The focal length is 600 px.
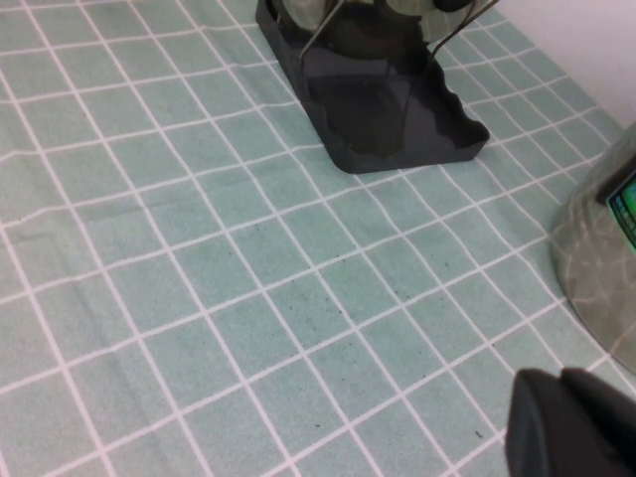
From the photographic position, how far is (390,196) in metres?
0.449

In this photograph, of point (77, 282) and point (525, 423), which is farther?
point (77, 282)

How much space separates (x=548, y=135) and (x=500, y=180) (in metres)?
0.095

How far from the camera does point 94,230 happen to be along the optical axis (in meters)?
0.360

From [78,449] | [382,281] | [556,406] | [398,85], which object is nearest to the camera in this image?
[556,406]

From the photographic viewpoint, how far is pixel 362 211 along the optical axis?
0.432 m

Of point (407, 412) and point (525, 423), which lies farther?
point (407, 412)

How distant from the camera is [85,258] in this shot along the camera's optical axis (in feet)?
1.140

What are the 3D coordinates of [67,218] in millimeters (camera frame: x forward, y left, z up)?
(360, 147, 20)

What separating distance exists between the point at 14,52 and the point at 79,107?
0.219 feet

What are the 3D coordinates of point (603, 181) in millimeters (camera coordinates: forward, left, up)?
(421, -199, 49)

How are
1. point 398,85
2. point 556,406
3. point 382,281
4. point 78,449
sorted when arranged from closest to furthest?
point 556,406 < point 78,449 < point 382,281 < point 398,85

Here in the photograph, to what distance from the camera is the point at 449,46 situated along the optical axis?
59.6 centimetres

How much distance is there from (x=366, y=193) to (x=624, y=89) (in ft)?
1.180

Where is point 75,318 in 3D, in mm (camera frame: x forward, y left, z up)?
(325, 129, -36)

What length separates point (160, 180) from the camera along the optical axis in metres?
0.396

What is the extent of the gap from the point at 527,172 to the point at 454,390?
23.2cm

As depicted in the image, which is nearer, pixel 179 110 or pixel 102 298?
pixel 102 298

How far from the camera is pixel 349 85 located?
513 millimetres

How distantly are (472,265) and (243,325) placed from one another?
0.581ft

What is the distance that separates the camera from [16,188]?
361mm

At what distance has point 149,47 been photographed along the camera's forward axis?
1.534ft

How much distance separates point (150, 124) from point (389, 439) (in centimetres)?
26.2
